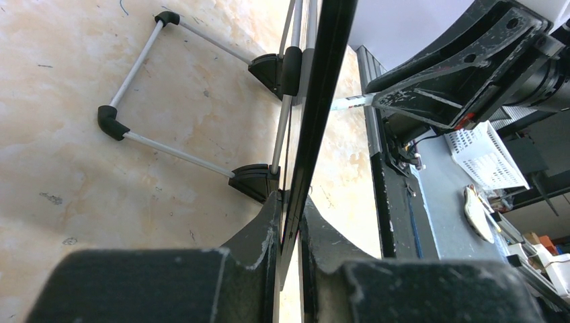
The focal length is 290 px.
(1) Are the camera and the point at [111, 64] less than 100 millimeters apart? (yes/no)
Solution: No.
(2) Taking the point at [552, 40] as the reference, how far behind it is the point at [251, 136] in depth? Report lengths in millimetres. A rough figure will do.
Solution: 83 millimeters.
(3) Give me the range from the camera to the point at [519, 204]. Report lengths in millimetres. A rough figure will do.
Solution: 3379 millimeters.
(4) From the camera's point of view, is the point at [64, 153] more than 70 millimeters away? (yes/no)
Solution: Yes.
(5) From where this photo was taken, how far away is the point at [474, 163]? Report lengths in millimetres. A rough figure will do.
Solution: 835 millimeters.
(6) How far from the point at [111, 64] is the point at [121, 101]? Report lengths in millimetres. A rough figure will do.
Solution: 33 millimeters.
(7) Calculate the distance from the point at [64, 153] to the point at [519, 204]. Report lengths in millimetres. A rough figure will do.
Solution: 4319 millimeters.
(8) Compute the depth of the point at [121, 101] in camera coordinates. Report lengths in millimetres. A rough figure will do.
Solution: 209 millimeters.
